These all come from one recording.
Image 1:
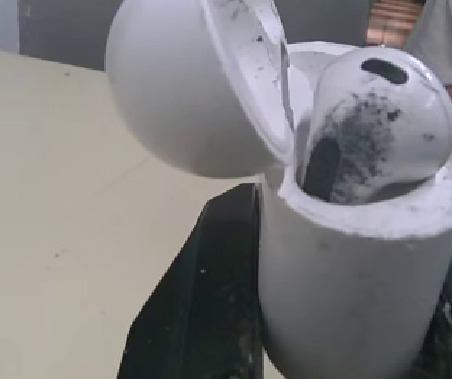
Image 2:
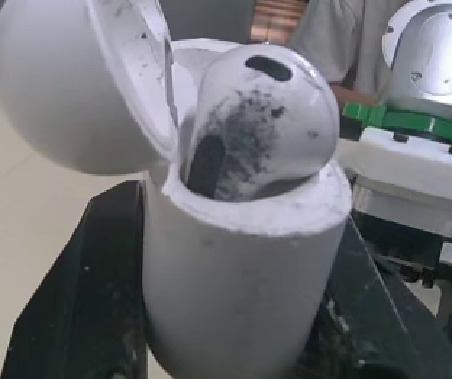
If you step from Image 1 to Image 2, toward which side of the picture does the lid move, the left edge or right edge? Left edge
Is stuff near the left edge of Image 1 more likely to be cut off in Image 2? Yes
